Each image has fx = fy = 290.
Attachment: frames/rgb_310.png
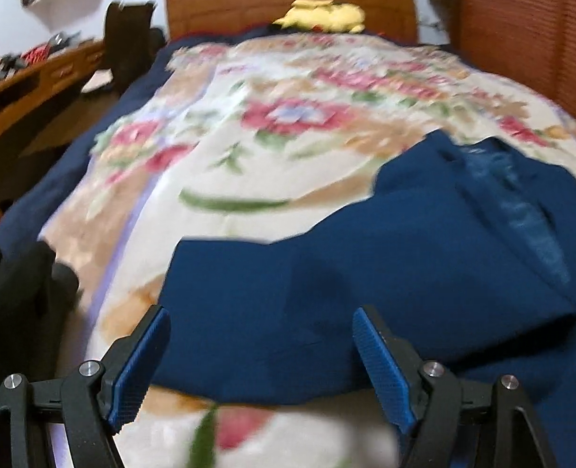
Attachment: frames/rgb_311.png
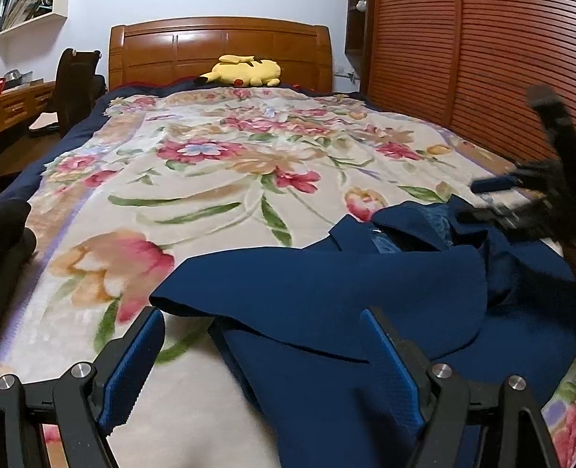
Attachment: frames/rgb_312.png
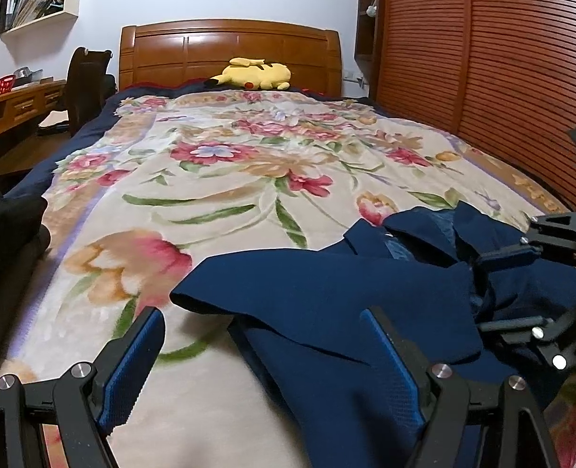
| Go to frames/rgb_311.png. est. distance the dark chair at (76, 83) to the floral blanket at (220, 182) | 0.966 m |
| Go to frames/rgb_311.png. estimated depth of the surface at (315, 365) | 0.167 m |
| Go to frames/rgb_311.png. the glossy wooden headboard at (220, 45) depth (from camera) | 1.401 m |
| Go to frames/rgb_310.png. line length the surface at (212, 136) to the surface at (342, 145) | 0.182 m |
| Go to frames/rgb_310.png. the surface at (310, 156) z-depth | 0.347 m |
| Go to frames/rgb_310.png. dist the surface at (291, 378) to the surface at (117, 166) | 0.369 m |
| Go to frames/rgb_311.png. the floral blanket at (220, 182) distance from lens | 0.453 m |
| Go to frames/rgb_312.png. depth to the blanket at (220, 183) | 0.458 m |
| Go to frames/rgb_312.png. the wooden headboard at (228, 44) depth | 1.415 m |
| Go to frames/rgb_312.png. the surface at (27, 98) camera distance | 0.869 m |
